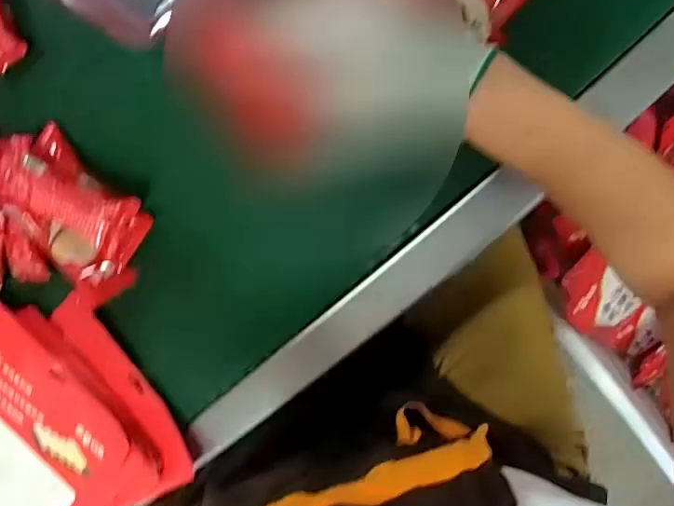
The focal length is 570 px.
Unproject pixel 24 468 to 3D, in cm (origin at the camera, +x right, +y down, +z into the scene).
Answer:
(-34.0, 23.4, 52.8)

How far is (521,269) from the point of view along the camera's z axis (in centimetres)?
56.5

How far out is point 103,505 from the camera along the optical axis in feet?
1.69

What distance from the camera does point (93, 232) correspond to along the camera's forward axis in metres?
0.42

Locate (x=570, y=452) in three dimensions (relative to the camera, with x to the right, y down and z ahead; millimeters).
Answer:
(245, 194, 526)

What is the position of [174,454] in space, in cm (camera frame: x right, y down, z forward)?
(-14.5, 18.1, 47.8)

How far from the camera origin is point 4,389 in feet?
1.68

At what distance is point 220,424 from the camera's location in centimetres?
48.3

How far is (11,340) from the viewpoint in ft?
1.64

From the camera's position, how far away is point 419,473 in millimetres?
289

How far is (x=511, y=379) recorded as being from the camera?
0.54 m

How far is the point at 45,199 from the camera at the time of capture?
0.41m
